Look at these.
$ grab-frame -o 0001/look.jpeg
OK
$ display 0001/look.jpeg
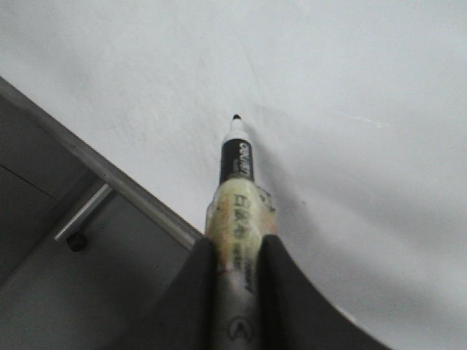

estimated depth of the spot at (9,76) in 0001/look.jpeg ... 38.1 cm
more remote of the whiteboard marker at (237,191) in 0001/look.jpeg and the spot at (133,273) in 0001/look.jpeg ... The spot at (133,273) in 0001/look.jpeg
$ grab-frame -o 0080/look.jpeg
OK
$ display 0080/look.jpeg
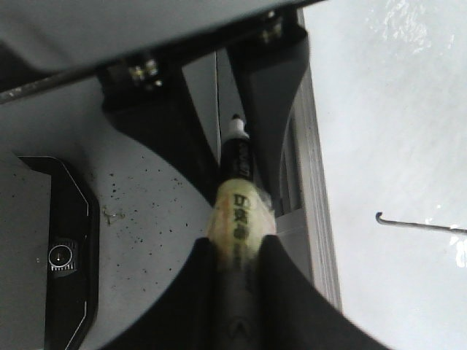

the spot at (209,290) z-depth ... 8.5 cm
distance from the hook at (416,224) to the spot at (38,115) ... 107.4 cm
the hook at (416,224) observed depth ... 23.0 cm
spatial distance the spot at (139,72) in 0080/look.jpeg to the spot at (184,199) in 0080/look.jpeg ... 97.9 cm
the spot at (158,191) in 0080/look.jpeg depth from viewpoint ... 105.3 cm
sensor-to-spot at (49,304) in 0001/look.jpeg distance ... 119.8 cm
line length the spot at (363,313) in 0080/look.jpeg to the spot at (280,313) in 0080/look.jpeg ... 19.3 cm
